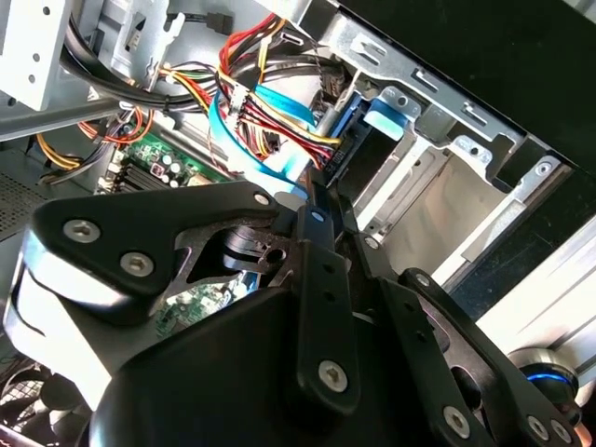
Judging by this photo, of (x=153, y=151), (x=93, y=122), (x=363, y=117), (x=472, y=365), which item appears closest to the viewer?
(x=472, y=365)

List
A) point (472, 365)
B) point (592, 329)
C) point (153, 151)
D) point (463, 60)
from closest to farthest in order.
point (472, 365)
point (463, 60)
point (153, 151)
point (592, 329)

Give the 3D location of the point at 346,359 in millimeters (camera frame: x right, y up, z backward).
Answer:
(10, -26, -70)

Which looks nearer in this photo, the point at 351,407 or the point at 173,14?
the point at 351,407

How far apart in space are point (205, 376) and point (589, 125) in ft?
0.473

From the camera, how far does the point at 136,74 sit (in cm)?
25.7

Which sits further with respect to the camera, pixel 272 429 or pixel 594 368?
pixel 594 368

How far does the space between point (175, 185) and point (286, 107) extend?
164 millimetres

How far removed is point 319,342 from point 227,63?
131 mm

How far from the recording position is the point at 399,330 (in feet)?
0.278

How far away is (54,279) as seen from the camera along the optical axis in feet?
0.228

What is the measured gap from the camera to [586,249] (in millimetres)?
320

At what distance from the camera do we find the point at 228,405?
0.198ft

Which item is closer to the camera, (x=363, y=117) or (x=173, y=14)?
(x=363, y=117)

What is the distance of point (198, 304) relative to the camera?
388mm

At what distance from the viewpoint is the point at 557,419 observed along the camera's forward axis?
86 millimetres

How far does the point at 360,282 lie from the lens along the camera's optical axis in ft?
0.364

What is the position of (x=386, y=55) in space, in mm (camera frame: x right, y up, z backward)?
(32, 59, -130)

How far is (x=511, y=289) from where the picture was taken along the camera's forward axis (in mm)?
153

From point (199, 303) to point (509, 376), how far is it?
13.28 inches

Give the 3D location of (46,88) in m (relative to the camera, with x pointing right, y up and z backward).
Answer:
(-0.112, 0.060, -0.162)

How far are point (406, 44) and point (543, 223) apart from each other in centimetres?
8.6
